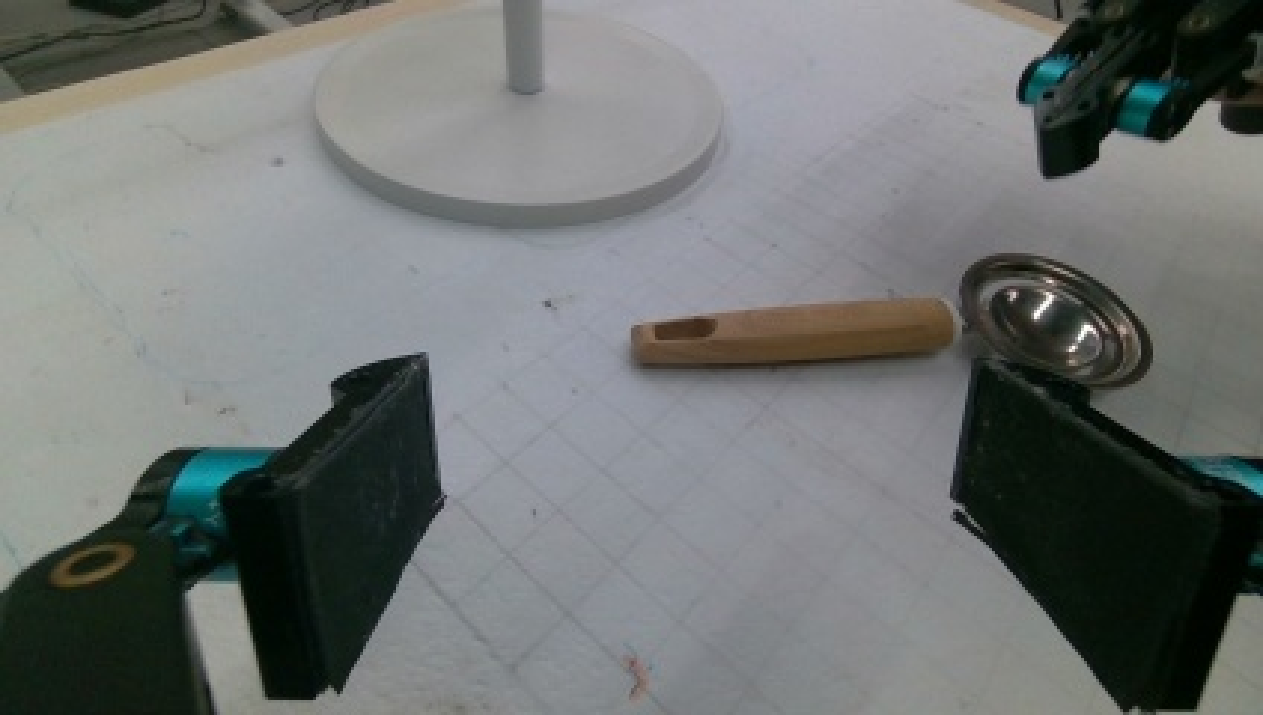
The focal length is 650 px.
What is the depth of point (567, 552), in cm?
18.6
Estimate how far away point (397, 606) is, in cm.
17.1
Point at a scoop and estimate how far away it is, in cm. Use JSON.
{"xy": [1050, 320], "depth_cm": 25.8}
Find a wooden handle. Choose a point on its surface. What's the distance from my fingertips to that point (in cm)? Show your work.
Where the fingertips would meet: pixel (687, 399), depth ~ 11.4 cm
Wooden handle: pixel (826, 332), depth ~ 23.3 cm
Ahead = object depth - fingertip depth = 23.3 - 11.4 = 11.9 cm
Right of the fingertips ~ 6.0 cm
Down from the fingertips ~ -1.6 cm
Straight-line distance = sqrt(ahead**2 + right**2 + down**2) = sqrt(11.9**2 + 6.0**2 + (-1.6)**2) = 13.4 cm
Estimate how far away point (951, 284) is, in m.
0.28
